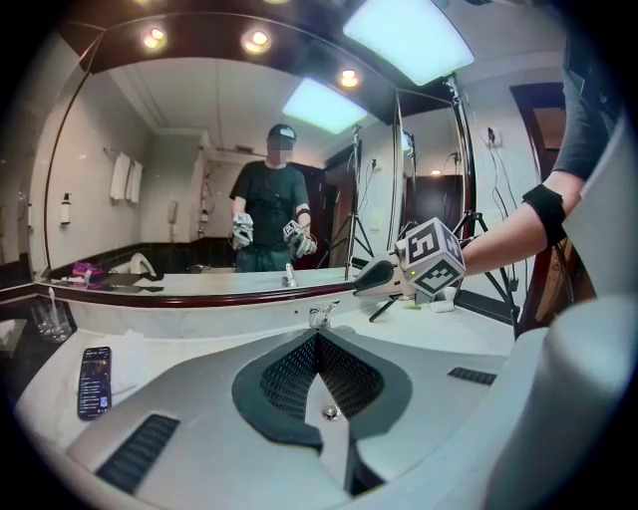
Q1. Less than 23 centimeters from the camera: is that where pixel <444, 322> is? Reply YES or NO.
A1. NO

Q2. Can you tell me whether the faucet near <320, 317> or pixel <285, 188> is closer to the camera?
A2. faucet near <320, 317>

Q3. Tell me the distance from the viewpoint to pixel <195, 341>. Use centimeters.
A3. 30.1

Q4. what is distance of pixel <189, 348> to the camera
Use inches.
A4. 10.8

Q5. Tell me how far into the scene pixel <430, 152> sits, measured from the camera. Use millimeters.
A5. 733

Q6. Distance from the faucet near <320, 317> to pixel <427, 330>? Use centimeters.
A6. 42.0

